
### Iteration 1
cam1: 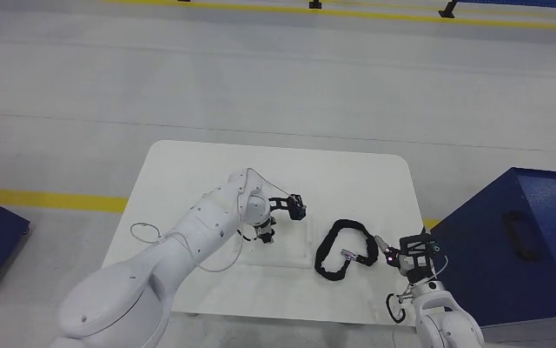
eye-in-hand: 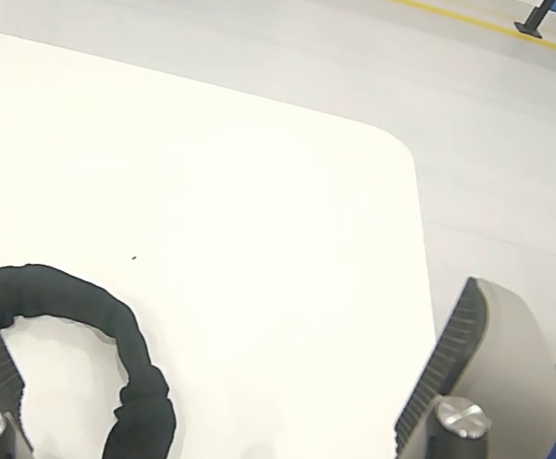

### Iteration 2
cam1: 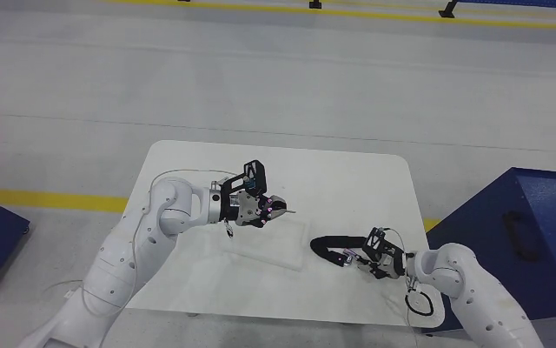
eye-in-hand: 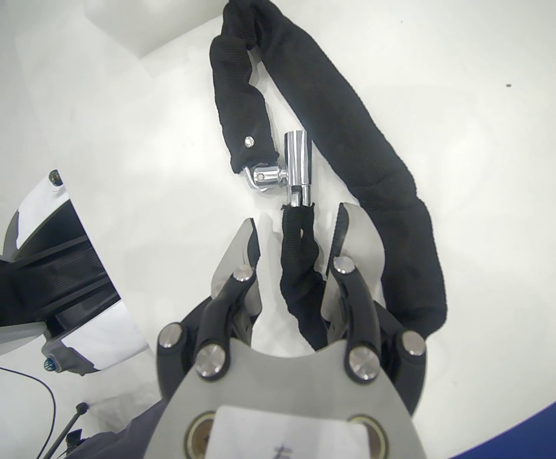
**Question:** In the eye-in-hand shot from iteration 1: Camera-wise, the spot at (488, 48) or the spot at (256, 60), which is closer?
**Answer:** The spot at (256, 60).

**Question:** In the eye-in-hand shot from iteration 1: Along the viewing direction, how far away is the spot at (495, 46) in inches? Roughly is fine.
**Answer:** Approximately 102 inches.

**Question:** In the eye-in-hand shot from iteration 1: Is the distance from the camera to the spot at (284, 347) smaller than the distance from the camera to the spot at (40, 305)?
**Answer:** No.

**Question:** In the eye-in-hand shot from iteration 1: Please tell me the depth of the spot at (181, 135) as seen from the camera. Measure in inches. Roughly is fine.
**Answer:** Approximately 17 inches.

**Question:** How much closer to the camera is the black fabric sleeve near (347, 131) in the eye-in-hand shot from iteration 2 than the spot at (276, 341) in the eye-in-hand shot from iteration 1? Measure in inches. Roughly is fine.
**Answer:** 7 inches.

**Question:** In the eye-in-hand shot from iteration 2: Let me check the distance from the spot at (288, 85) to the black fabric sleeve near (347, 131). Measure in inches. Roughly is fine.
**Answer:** Approximately 2 inches.

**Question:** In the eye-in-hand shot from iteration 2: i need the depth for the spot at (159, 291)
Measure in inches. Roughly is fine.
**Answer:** Approximately 6 inches.

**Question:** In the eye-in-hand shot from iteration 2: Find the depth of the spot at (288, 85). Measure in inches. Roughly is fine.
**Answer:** Approximately 5 inches.

